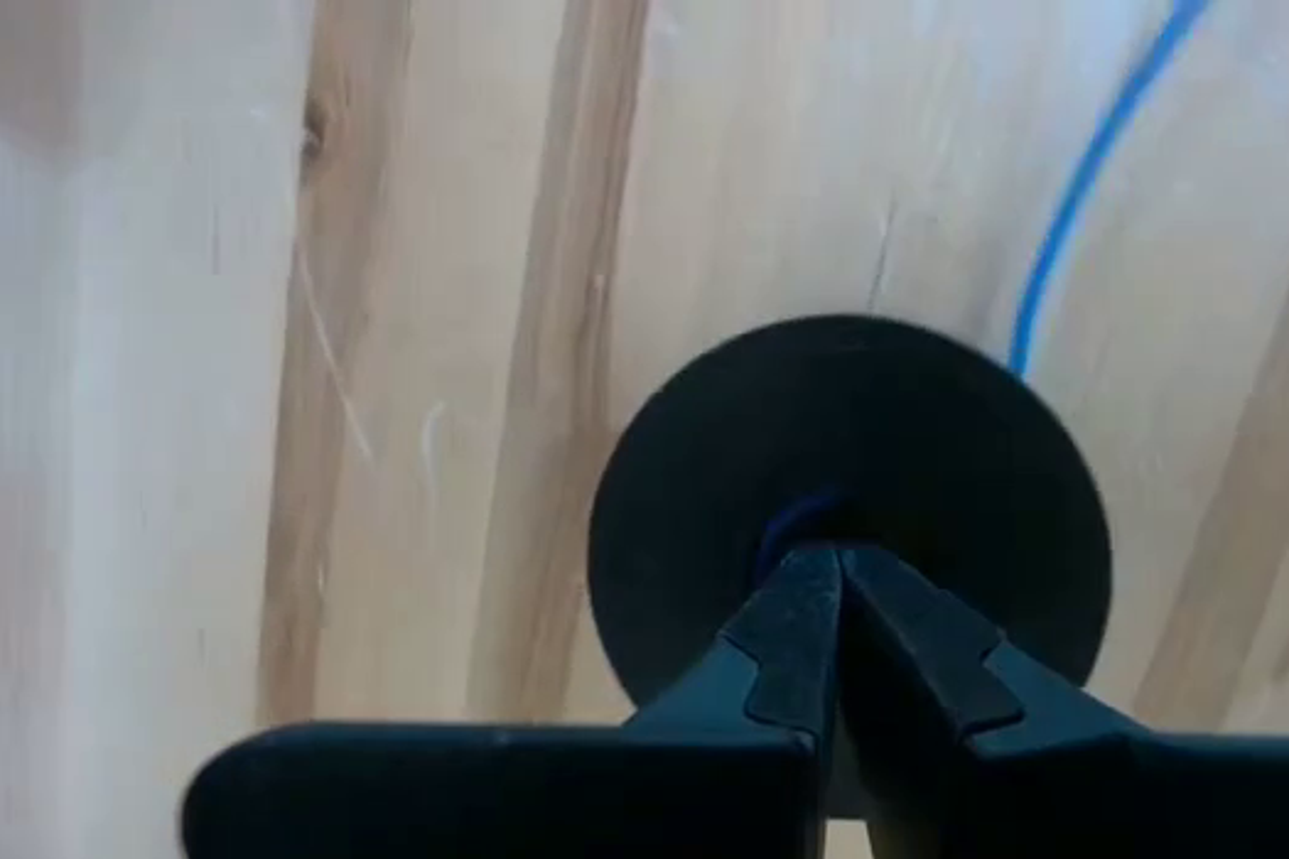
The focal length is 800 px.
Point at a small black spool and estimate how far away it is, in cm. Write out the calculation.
Position in the image: (843, 430)
Opposite edges: (591, 516), (1097, 493)
Size in the image = sqrt((1097 - 591)^2 + (516 - 493)^2) = 507 px
Physical size: about 7.5 cm
Depth = focal length * physical size / size in the image = 800 * 7.5 / 507 = 11.8 cm
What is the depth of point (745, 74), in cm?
12.4
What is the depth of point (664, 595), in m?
0.117
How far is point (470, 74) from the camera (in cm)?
12.9
